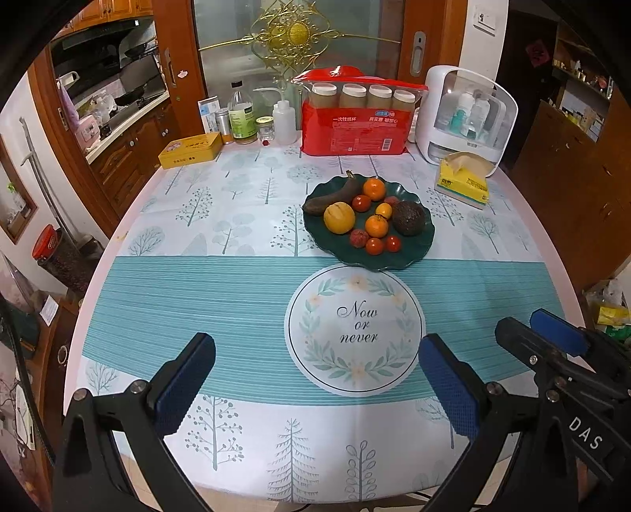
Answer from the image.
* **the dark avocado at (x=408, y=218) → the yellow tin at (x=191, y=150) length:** 57.4 cm
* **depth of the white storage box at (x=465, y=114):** 47.8 cm
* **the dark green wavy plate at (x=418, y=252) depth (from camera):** 37.5 cm
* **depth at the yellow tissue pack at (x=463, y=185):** 45.1 cm
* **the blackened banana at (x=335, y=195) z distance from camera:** 42.2 cm
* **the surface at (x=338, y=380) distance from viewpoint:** 28.1 cm
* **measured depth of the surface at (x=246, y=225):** 43.1 cm
